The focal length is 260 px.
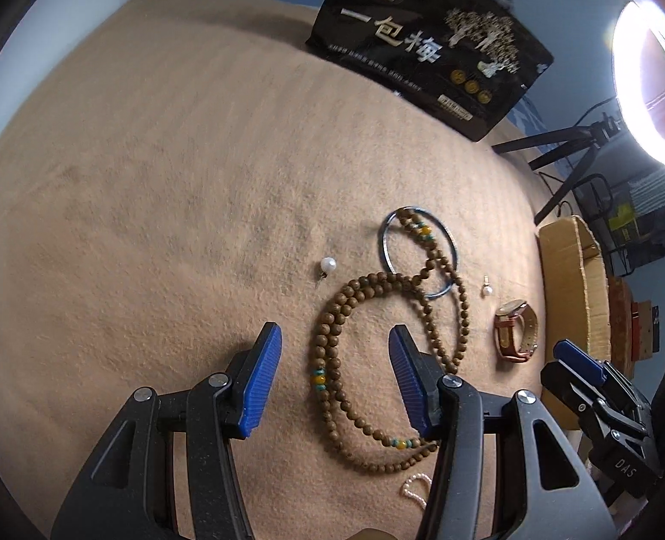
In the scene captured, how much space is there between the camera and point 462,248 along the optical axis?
8.04 inches

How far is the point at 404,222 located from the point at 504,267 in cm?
13.0

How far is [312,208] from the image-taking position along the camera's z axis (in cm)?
16.1

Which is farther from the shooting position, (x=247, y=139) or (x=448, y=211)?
(x=448, y=211)

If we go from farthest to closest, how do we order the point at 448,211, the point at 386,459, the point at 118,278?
1. the point at 448,211
2. the point at 386,459
3. the point at 118,278

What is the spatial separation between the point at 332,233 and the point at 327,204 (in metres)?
0.020

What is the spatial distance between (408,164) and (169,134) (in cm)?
18.7

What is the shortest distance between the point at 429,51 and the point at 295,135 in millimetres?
179

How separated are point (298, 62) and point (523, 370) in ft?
1.239

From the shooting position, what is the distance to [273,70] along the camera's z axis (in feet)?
0.593

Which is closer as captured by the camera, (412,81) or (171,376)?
(171,376)

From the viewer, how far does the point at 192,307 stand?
12.3 centimetres

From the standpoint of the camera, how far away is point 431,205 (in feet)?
0.663

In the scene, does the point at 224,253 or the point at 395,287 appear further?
the point at 395,287

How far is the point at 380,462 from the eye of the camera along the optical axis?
0.445 feet

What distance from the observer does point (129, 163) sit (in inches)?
4.79

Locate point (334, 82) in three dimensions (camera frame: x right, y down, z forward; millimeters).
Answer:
(2, -174, 203)

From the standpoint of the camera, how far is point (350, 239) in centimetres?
16.6

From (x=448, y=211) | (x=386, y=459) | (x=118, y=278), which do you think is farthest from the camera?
(x=448, y=211)

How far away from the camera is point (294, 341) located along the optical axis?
0.455ft

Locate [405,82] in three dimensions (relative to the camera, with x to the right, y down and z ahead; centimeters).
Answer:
(7.8, -19.9, 22.3)

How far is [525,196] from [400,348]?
1.107 feet

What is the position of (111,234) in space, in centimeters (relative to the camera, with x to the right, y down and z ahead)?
(-12.6, -1.9, 11.1)
